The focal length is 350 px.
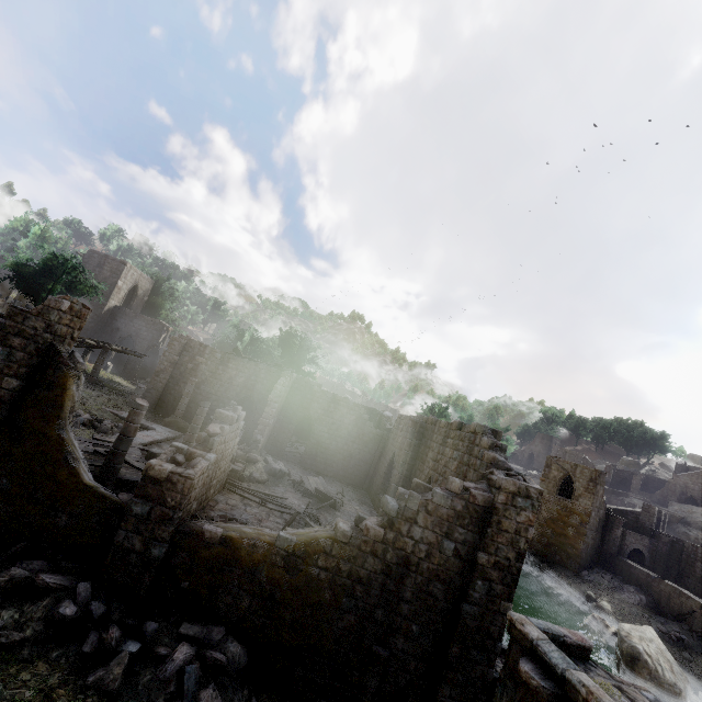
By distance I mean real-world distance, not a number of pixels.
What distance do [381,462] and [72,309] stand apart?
22643 millimetres

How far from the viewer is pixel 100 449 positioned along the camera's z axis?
15.1 meters

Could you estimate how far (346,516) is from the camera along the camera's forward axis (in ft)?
66.2

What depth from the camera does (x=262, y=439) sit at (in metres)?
24.1

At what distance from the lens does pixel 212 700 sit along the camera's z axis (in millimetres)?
7719

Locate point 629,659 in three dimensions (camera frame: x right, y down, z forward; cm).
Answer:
(1813, 2014, 2289)

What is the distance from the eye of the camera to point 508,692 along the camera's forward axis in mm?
6176

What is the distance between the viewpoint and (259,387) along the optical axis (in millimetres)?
29875

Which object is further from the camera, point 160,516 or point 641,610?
point 641,610

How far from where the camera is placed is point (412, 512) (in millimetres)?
10461

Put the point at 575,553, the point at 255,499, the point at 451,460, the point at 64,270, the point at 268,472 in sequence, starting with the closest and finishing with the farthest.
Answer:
1. the point at 451,460
2. the point at 255,499
3. the point at 268,472
4. the point at 64,270
5. the point at 575,553

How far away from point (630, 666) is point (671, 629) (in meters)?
11.5

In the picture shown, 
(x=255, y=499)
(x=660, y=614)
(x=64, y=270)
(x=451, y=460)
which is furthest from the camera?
(x=660, y=614)

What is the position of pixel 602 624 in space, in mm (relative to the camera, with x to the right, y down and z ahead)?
(20373, 22148, 28406)

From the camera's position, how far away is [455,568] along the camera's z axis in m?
10.3

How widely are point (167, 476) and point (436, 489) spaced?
772 cm

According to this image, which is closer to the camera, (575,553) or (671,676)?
(671,676)

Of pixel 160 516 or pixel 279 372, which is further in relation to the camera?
pixel 279 372

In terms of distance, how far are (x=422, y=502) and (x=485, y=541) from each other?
202 cm

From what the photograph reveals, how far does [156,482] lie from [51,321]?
5.58 m

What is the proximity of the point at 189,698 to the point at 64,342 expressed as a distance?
10050 millimetres

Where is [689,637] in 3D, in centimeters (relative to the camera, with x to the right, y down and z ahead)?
(2763, 2342, 2866)

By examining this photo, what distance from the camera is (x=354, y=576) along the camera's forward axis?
10.1m
